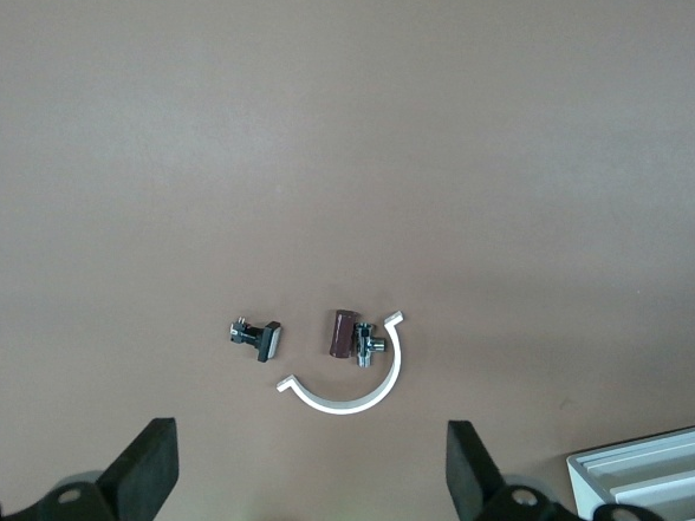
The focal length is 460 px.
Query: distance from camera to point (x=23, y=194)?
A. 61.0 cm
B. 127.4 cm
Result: A. 61.0 cm
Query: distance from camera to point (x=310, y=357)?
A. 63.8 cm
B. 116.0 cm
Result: A. 63.8 cm
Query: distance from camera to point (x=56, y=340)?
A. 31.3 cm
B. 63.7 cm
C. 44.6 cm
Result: B. 63.7 cm
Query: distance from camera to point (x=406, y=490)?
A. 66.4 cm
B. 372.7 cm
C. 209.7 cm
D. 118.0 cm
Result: A. 66.4 cm
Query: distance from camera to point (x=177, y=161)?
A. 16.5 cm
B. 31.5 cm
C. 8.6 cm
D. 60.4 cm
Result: D. 60.4 cm
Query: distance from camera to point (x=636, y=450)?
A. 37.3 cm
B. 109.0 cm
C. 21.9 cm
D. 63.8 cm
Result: D. 63.8 cm
